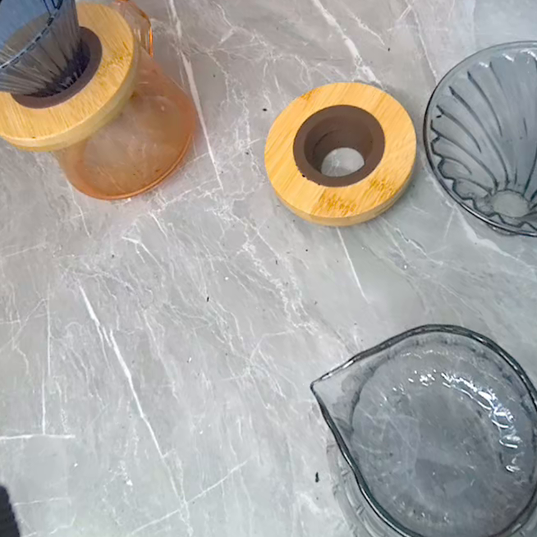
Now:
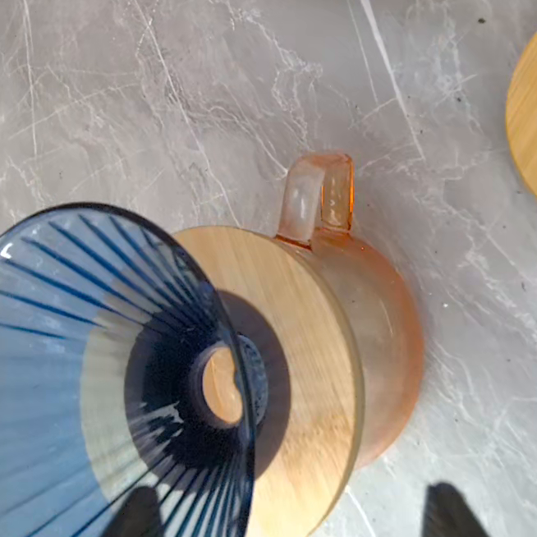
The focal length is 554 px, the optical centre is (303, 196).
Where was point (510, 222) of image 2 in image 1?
[271, 224]
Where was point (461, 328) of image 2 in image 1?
[235, 293]
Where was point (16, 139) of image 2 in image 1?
out of view
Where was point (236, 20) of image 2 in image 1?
hidden
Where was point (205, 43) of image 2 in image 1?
hidden
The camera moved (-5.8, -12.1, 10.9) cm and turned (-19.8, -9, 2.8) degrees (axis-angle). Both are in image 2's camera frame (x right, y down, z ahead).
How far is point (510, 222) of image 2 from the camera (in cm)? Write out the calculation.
In image 1: (271, 224)
Lens distortion: small
With the camera's turn undone = (271, 224) rotated by (19.8, 9, -2.8) degrees = (356, 26)
Parallax in y = 26 - 222 = -196 px
Pixels from centre = 26 - 196 = -170 px
Depth = (focal length · move down - pixels from centre · move ahead) / parallax = (554 · (-12.1) - (-170) · 10.9) / (-196) = (-6703.4 - (-1853)) / (-196) = -4850.4 / (-196) = 24.7 cm
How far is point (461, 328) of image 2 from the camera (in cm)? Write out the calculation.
In image 1: (235, 293)
Lens distortion: small, but non-square pixels can throw off triangulation
Depth by eye ≈ 24.8 cm
